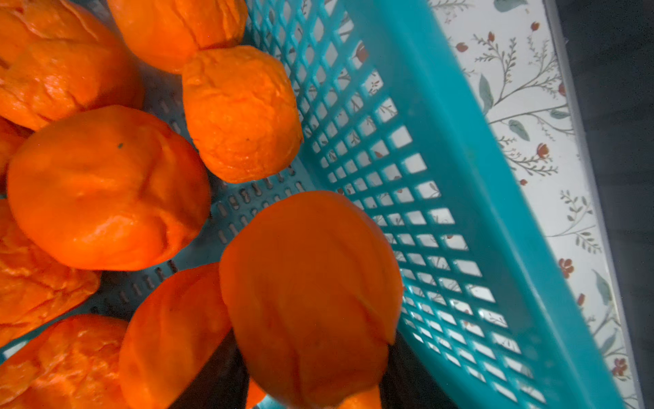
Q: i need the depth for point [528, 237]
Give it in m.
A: 0.07 m
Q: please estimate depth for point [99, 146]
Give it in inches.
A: 4 in
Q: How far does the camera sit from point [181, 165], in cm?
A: 11 cm
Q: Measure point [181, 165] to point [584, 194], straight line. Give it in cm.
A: 31 cm
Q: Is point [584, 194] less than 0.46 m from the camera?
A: yes
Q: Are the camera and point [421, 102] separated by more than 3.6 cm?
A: yes
